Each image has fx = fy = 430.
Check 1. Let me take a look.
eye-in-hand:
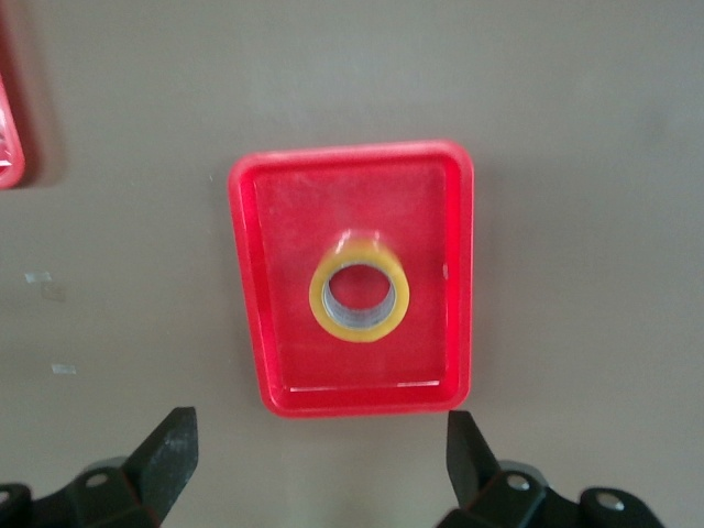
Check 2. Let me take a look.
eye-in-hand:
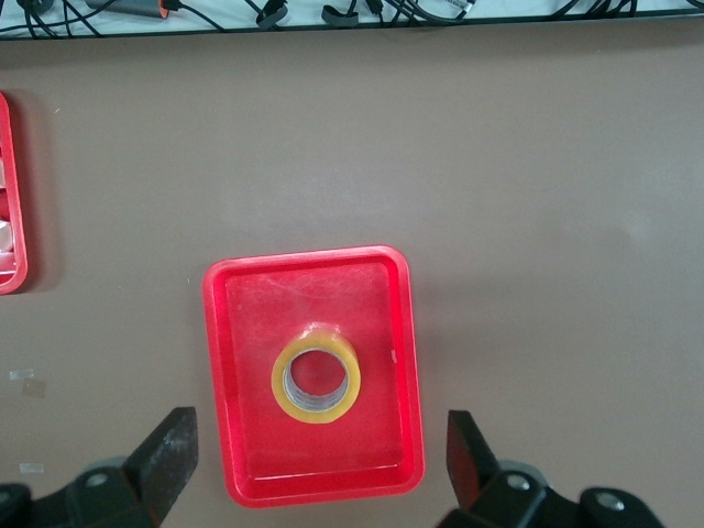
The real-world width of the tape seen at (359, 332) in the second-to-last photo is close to 115 mm.
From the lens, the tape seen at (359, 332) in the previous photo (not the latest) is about 491 mm away.
